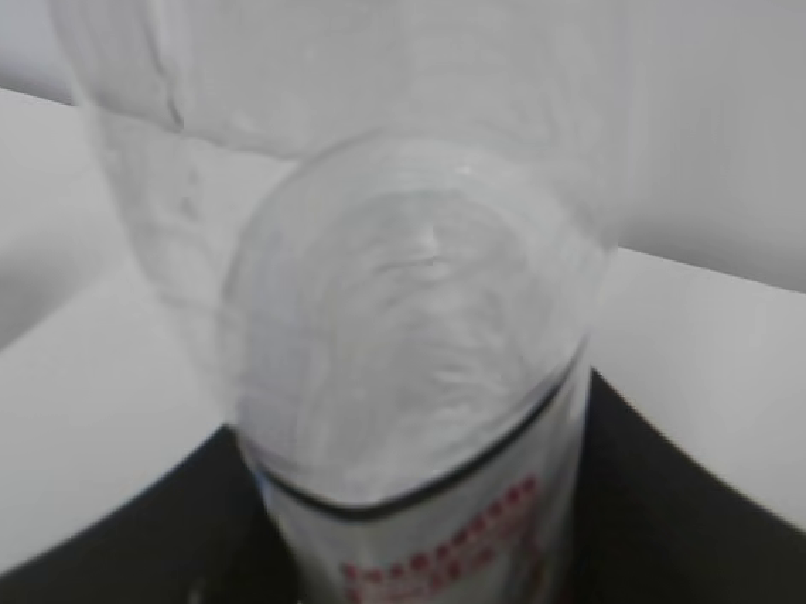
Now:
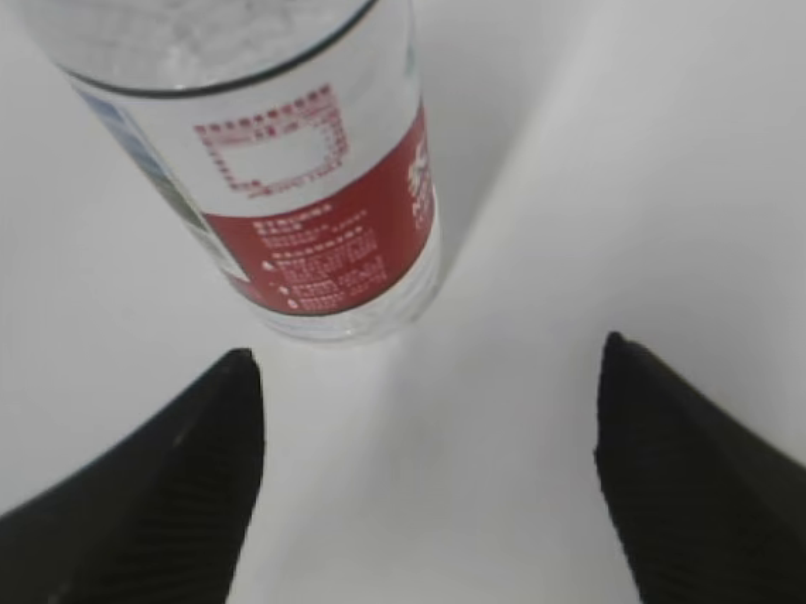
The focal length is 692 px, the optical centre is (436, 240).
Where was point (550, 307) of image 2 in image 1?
out of view
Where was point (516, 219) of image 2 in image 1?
out of view
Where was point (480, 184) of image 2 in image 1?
out of view
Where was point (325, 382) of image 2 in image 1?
out of view
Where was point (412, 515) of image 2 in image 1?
out of view
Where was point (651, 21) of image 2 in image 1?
out of view
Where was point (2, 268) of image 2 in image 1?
out of view
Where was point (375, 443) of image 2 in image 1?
out of view
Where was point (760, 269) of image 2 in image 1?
out of view
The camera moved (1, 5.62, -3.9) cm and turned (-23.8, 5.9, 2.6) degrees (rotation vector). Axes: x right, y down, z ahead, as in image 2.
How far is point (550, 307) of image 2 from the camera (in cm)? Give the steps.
Same point in image 1: out of view, so can't triangulate
Estimated depth ~ 22.2 cm
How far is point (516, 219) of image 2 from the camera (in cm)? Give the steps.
Same point in image 1: out of view, so can't triangulate
Estimated depth ~ 23.8 cm
